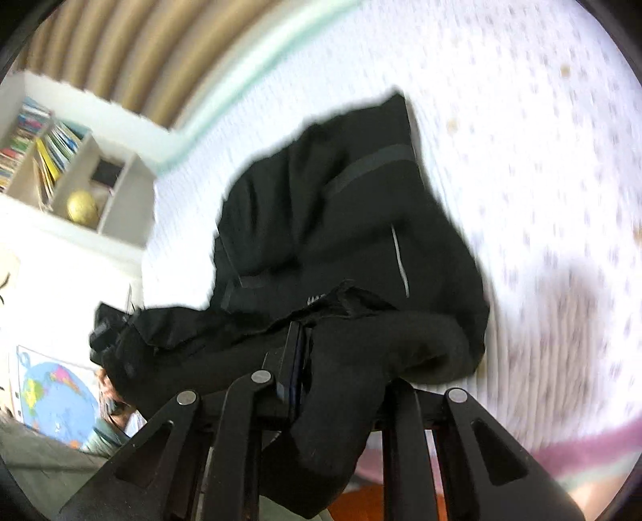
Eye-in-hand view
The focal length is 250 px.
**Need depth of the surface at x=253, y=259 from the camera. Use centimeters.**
33.0 centimeters

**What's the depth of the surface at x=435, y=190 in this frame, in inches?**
9.9 inches

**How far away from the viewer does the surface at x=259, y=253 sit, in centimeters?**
32.4 centimeters

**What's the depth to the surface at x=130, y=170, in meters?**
1.012 meters

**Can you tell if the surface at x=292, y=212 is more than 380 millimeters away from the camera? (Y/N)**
N

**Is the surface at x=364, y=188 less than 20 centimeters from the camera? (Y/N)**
N

